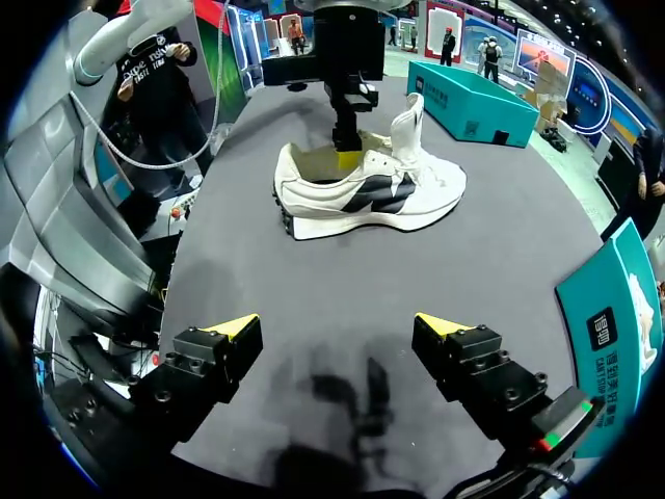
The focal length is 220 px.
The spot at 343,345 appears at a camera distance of 21.9 cm.
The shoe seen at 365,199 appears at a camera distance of 26.1 cm.
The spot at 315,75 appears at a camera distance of 15.6 cm.
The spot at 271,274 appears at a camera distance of 27.4 cm.
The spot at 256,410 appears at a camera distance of 17.5 cm.
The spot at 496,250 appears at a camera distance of 27.3 cm.
